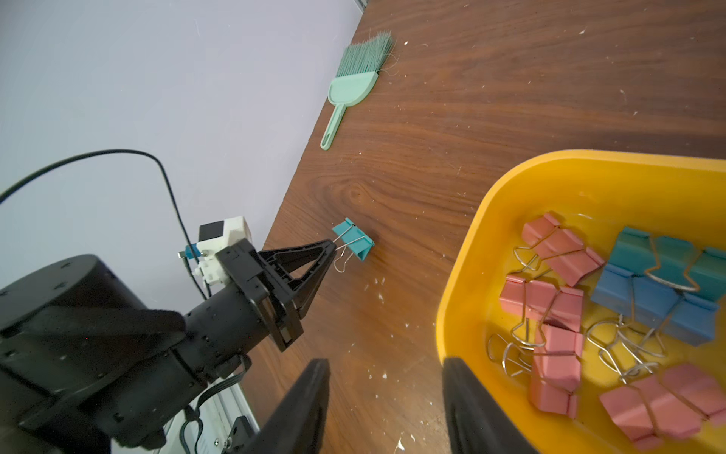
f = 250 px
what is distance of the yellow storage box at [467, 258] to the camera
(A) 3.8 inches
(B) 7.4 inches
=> (B)
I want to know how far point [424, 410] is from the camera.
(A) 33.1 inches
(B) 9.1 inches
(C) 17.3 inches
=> (B)
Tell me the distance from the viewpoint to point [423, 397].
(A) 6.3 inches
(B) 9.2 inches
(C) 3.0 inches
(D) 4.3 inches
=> (B)
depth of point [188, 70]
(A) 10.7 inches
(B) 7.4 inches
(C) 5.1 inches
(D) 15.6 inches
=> (D)
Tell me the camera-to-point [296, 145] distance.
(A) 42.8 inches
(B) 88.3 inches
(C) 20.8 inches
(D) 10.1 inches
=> (C)
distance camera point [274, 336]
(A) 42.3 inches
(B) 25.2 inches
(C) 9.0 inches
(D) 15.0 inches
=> (C)
